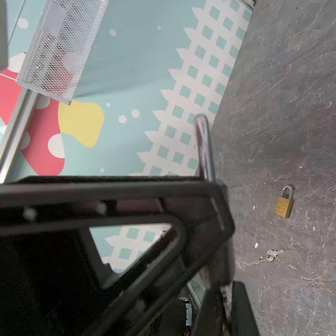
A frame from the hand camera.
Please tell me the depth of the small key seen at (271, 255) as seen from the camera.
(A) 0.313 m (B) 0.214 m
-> A
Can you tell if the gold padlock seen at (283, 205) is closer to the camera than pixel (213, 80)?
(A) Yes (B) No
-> A
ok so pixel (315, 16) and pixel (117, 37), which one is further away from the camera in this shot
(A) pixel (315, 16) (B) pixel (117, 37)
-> B
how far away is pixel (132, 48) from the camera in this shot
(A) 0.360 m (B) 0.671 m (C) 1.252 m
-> B
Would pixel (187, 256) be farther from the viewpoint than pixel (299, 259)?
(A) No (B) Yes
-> A
